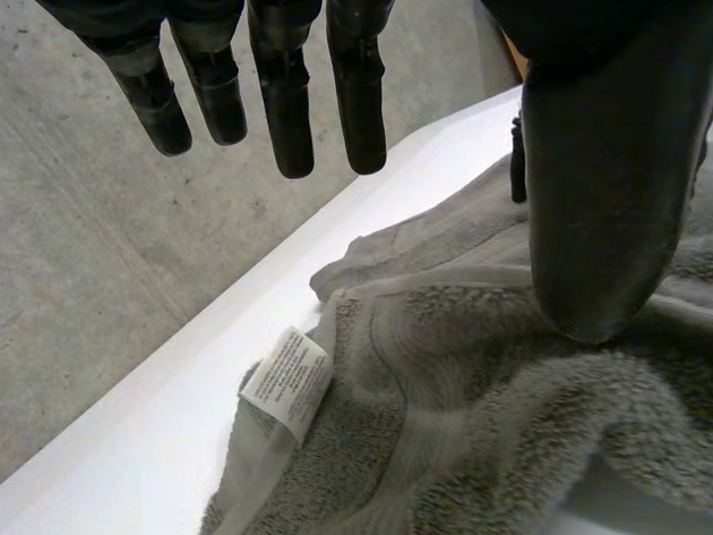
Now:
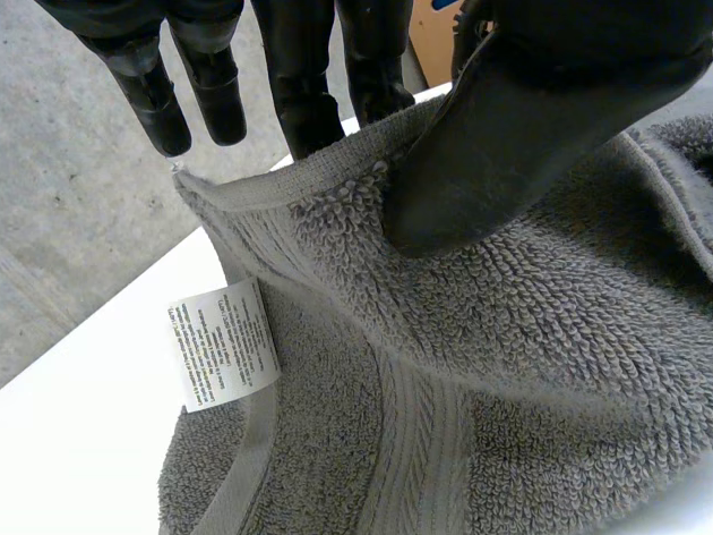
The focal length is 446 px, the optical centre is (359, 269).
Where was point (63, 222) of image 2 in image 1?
[180, 224]
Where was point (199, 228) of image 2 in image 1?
[300, 230]
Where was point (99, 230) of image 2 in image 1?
[209, 231]
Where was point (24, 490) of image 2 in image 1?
[153, 463]
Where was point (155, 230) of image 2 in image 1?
[258, 231]
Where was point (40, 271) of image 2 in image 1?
[160, 268]
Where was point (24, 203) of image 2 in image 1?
[148, 206]
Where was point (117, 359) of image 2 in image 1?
[228, 349]
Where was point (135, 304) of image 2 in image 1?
[242, 299]
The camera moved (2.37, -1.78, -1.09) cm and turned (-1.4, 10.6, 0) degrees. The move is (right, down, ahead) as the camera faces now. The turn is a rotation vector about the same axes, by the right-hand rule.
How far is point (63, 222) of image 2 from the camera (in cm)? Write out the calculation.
In image 1: (180, 224)
Lens distortion: small
Without the rotation = (180, 224) rotated by (1.4, -10.6, 0) degrees = (74, 208)
Shift in y = 208 - 222 = -14 px
Pixels from centre = 208 - 269 = -61 px
Depth = (focal length * move down - pixels from centre * move ahead) / shift = (446 * (-1.78) - (-61) * (-1.09)) / (-14) = (-793.88 - 66.49) / (-14) = -860.37 / (-14) = 61.5 cm
